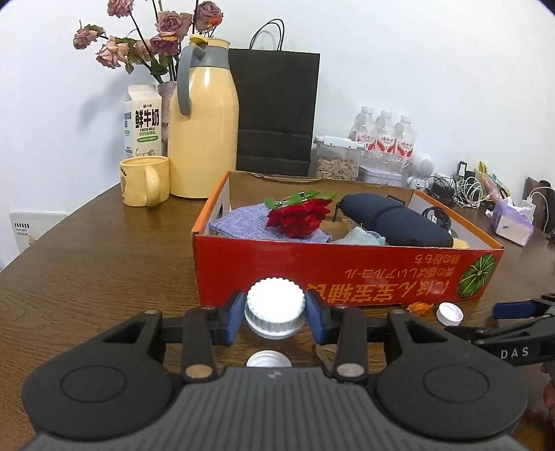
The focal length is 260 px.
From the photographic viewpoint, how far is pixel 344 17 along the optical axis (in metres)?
0.520

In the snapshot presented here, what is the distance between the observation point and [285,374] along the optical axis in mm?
58

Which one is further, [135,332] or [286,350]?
[286,350]

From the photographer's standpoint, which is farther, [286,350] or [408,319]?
[286,350]

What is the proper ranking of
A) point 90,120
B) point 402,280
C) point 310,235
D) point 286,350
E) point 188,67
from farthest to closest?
point 90,120 → point 188,67 → point 310,235 → point 402,280 → point 286,350

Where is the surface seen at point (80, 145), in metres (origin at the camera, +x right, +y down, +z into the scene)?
(-0.624, -0.277, 0.624)

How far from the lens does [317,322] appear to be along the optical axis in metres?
0.104

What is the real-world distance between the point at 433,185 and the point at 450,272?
61.5 centimetres

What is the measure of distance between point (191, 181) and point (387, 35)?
26.95 inches

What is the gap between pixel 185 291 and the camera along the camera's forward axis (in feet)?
0.756

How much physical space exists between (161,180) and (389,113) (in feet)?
2.012

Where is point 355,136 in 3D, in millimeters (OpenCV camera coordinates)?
(217, -257, 644)

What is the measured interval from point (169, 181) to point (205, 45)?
10.61 inches

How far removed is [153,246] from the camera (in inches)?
11.74

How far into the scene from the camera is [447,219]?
0.274 meters

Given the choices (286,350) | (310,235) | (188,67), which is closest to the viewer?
(286,350)

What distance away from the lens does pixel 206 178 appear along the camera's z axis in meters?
0.456

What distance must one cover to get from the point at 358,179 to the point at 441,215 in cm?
37.3

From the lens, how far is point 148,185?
0.367 m

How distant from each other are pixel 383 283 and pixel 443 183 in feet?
2.172

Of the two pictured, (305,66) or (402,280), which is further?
(305,66)

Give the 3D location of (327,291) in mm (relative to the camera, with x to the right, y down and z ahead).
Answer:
(43, 49, 206)

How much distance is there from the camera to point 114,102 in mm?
587
